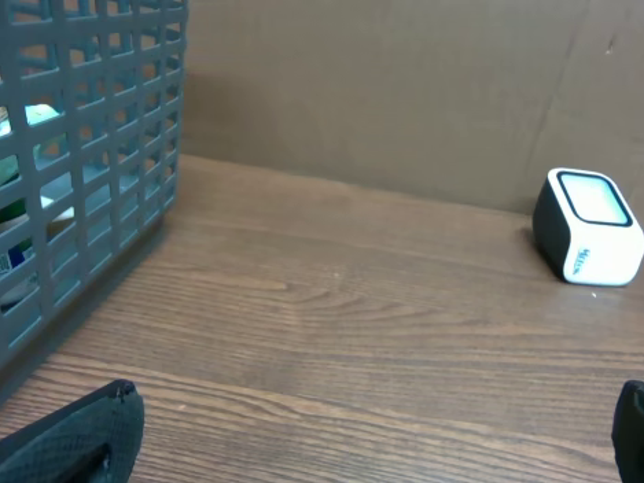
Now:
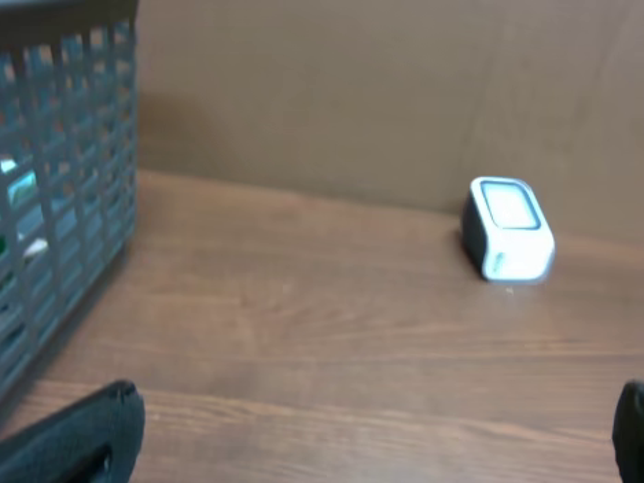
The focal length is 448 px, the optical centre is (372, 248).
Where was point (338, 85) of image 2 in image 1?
[400, 65]
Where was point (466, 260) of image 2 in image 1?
[540, 259]
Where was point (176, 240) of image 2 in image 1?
[219, 221]
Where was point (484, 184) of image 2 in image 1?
[562, 175]
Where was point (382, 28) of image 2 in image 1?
[452, 0]
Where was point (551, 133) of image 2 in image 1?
[639, 122]
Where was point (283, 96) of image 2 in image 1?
[340, 77]
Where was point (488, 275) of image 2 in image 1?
[567, 276]
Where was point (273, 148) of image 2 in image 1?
[327, 135]
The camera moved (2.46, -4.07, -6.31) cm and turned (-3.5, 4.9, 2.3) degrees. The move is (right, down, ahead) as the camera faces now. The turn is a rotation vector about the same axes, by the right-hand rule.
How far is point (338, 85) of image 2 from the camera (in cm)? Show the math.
Match in image 1: (400, 65)
Lens distortion: small
With the camera's turn undone = (400, 65) rotated by (3.5, -4.9, -2.3) degrees = (354, 32)
Disparity in y = 32 − 85 = -53 px
Pixels from centre = 32 − 248 = -216 px
Depth = (focal length × move down − pixels from centre × move ahead) ÷ disparity = (448 × (-4.07) − (-216) × (-6.31)) ÷ (-53) = (-1823.36 − 1362.96) ÷ (-53) = -3186.32 ÷ (-53) = 60.1 cm
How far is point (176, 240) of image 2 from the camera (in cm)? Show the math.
Match in image 1: (219, 221)
Lens distortion: small
With the camera's turn undone = (219, 221) rotated by (3.5, -4.9, -2.3) degrees = (172, 199)
Disparity in y = 199 − 240 = -41 px
Pixels from centre = 199 − 248 = -49 px
Depth = (focal length × move down − pixels from centre × move ahead) ÷ disparity = (448 × (-4.07) − (-49) × (-6.31)) ÷ (-41) = (-1823.36 − 309.19) ÷ (-41) = -2132.55 ÷ (-41) = 52.0 cm
